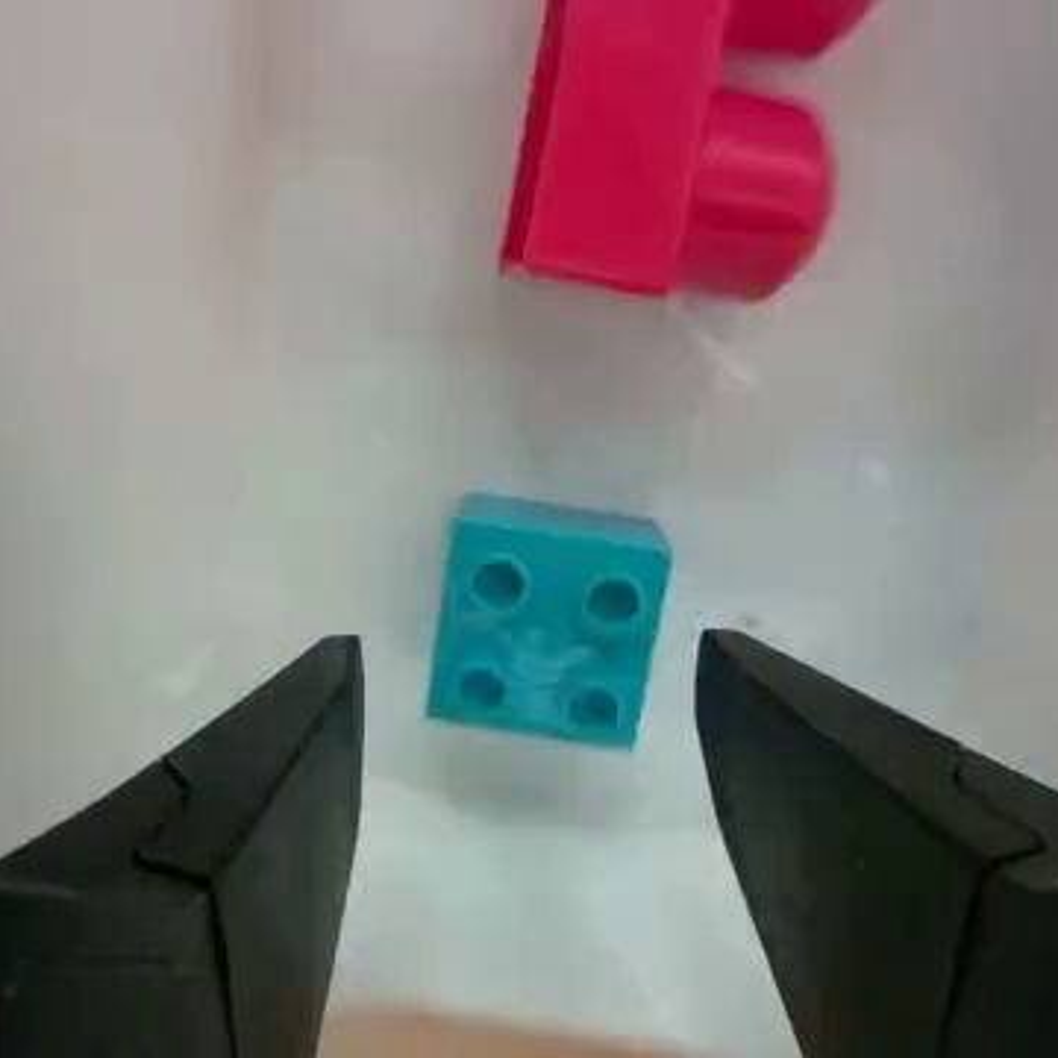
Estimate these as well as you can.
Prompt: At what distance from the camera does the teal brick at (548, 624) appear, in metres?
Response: 0.144 metres

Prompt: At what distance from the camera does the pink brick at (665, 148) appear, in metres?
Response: 0.113 metres

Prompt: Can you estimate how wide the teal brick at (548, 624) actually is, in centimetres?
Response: 3.2 centimetres

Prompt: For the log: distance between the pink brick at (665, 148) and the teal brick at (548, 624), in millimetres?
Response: 68 millimetres

